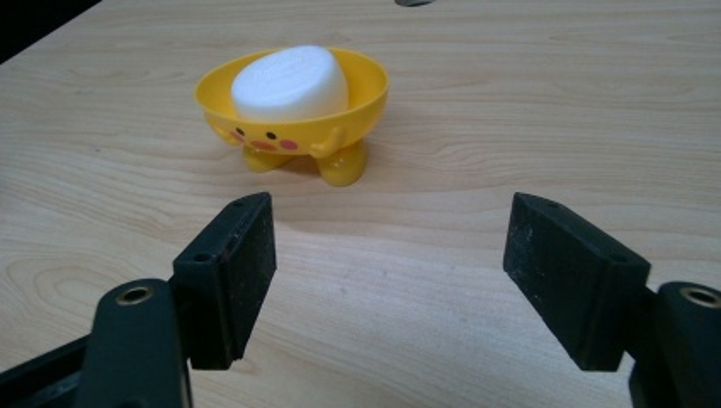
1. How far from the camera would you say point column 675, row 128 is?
Around 0.209 m.
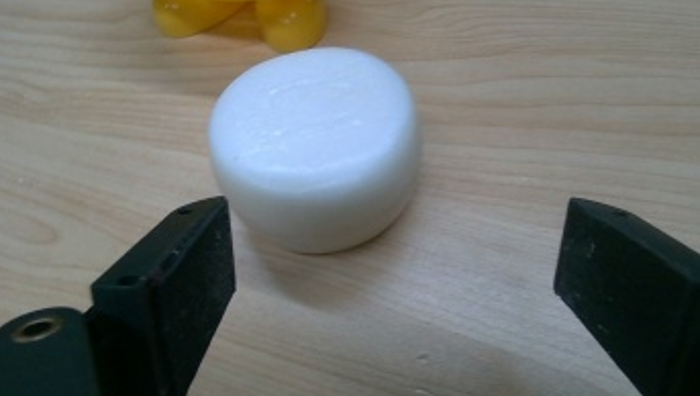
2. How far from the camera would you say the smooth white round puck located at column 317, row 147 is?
Around 0.123 m.
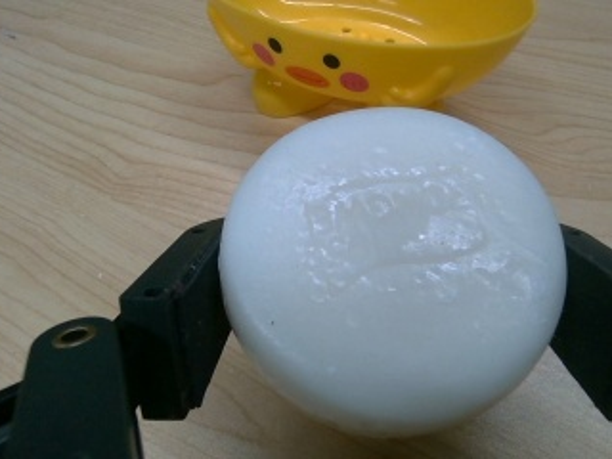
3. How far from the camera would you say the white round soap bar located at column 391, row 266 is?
Around 0.069 m.
